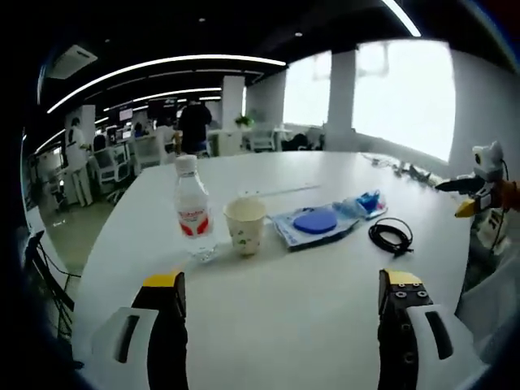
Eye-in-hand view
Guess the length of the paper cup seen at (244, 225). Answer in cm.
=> approx. 10.3 cm
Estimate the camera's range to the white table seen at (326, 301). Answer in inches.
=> approx. 8.4 in
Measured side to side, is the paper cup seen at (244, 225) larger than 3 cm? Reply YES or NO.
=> YES
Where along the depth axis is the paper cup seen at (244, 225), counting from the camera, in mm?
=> approx. 256 mm
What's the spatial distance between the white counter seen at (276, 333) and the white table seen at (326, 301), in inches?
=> approx. 3.4 in
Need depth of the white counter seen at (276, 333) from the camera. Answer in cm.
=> approx. 16.7 cm
